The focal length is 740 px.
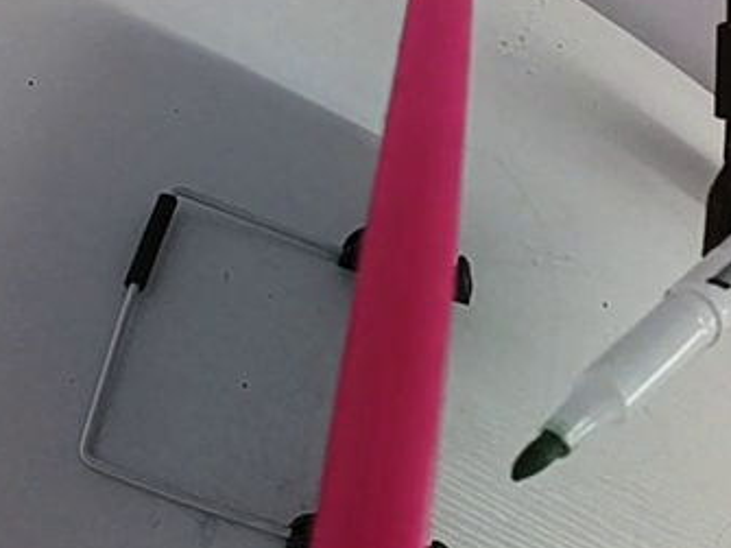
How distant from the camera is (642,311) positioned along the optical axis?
1.556ft

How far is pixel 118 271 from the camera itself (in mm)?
349

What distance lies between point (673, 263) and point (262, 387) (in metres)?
0.329

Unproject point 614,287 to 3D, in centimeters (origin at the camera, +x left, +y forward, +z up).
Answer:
(-16.5, 47.6, -0.8)

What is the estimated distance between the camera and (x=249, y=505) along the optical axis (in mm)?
312

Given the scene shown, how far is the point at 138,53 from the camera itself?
0.429 meters

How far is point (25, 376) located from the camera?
303 millimetres

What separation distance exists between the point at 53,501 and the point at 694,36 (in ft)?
2.331

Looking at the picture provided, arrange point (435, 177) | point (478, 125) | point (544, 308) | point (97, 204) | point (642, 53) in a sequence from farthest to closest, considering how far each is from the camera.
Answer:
point (642, 53)
point (478, 125)
point (544, 308)
point (97, 204)
point (435, 177)

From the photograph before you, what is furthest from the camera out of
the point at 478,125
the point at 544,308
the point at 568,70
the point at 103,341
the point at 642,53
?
the point at 642,53

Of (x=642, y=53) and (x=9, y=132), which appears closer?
(x=9, y=132)

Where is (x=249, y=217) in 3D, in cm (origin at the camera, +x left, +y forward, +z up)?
(6.2, 39.3, 3.0)

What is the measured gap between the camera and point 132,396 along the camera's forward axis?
1.045ft

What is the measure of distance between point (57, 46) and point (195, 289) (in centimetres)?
18.3

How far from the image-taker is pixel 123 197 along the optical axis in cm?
37.1

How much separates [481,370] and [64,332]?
217 millimetres

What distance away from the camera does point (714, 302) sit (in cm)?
9.0

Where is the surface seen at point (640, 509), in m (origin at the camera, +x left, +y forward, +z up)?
(-0.156, 0.388, -0.133)

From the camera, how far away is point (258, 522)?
0.308 metres

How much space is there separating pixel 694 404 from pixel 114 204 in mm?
374

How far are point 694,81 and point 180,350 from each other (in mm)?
599

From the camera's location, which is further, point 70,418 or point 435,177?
point 70,418

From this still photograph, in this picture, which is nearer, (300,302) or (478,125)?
(300,302)
